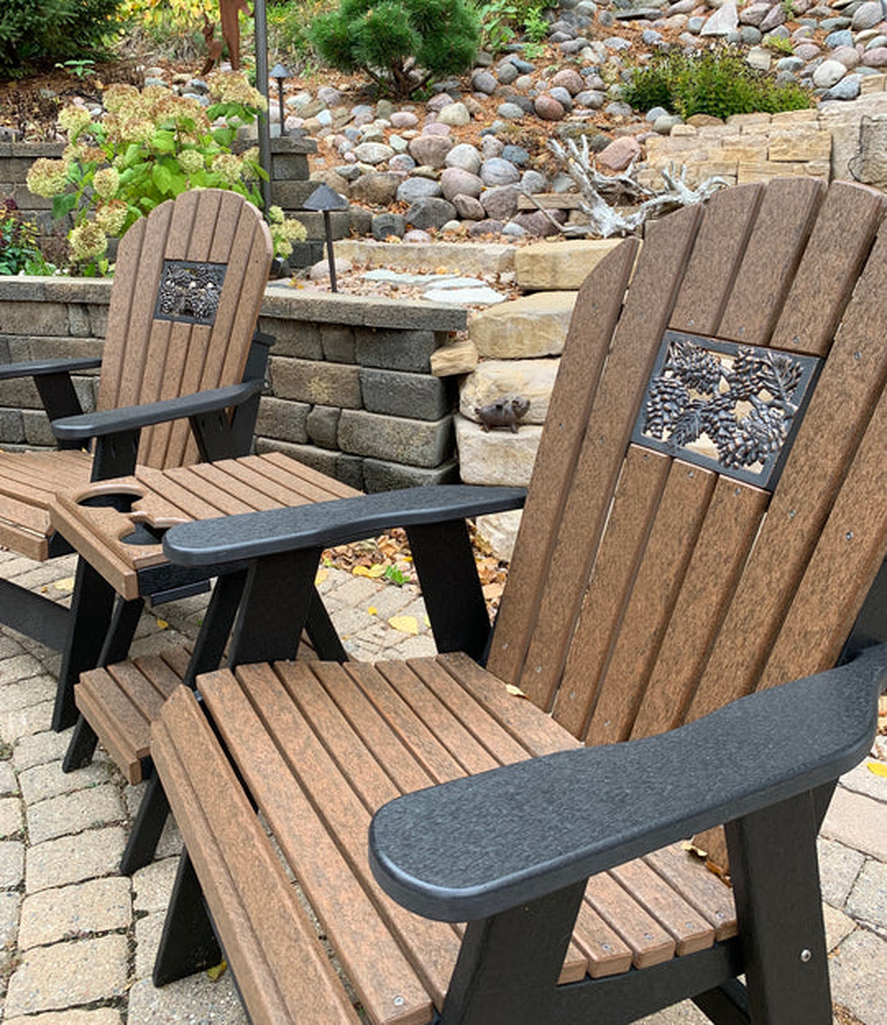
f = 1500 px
What does the cup holder located at (110, 500) measure lengthwise?
a. 0.04 m
b. 0.01 m
c. 0.02 m
d. 0.09 m
Answer:
d
Would you say the square inset medallion located at (725, 404) or the cup holder located at (110, 500) is farther from the camera?
a. the square inset medallion
b. the cup holder
Answer:
b
For this image, determine the depth of the interlocking paver stone located at (186, 1002).
a. 1.01 m
b. 3.26 m
c. 1.81 m
Answer:
c
From this photo, how wide is the square inset medallion located at (725, 404)?
a. 0.18 m
b. 0.09 m
c. 0.35 m
d. 0.05 m
Answer:
a
